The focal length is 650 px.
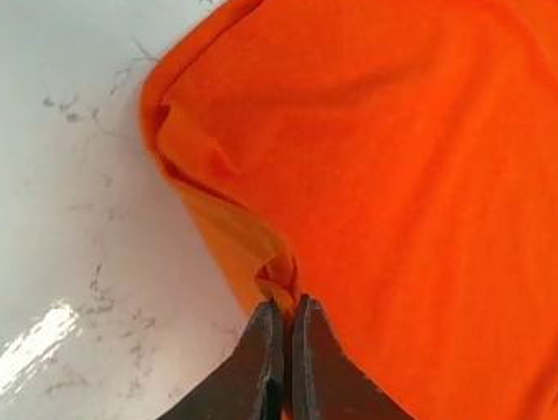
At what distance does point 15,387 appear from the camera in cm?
25.3

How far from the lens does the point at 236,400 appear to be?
87mm

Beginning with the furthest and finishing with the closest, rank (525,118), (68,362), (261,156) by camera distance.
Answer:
1. (525,118)
2. (261,156)
3. (68,362)

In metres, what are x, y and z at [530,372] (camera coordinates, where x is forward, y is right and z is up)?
(0.413, 0.164, -0.106)

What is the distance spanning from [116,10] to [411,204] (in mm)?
172

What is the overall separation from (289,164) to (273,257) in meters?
0.131

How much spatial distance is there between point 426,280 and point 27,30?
22.9 cm

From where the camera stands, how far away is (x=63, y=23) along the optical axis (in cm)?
23.7

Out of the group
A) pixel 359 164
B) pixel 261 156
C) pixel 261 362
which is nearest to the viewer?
pixel 261 362

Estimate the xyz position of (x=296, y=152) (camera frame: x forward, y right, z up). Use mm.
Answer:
(292, 8, 25)

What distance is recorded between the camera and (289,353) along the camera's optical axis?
0.112m

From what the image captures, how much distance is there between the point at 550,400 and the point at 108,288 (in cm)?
31.4

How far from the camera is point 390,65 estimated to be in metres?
0.309

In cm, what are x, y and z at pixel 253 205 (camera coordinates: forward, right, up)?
(28.6, -1.1, 0.2)

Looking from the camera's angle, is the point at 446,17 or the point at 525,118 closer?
the point at 446,17

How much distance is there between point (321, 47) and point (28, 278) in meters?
0.156

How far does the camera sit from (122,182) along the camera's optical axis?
259mm

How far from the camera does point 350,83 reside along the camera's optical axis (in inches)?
11.81

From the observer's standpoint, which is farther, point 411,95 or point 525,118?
point 525,118

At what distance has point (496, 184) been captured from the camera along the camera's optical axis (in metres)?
0.362

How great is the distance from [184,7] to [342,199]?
0.113 m

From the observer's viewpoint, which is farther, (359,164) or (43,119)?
(359,164)

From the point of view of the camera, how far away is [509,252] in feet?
1.244
